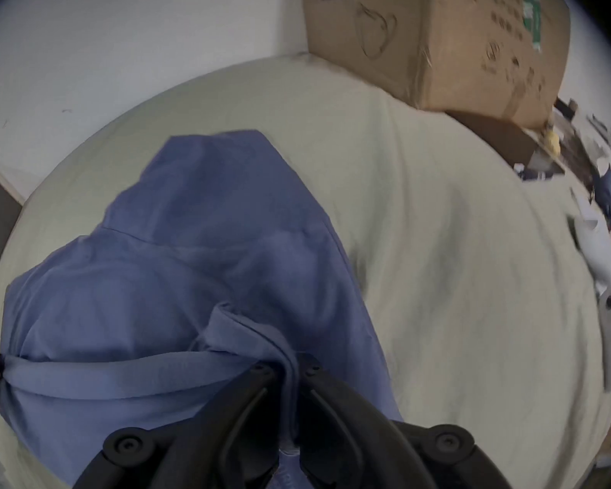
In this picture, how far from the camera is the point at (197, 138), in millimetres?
Roughly 251 millimetres.

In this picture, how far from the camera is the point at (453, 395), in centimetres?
Somewhere near 9.2 centimetres.

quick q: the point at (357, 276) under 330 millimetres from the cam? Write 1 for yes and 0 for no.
1

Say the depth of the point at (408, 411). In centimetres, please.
9.2 centimetres, roughly.

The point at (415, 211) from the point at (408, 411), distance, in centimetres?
approx 14.4 centimetres

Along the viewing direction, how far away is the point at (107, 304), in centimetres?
Roughly 13.0 centimetres from the viewpoint.

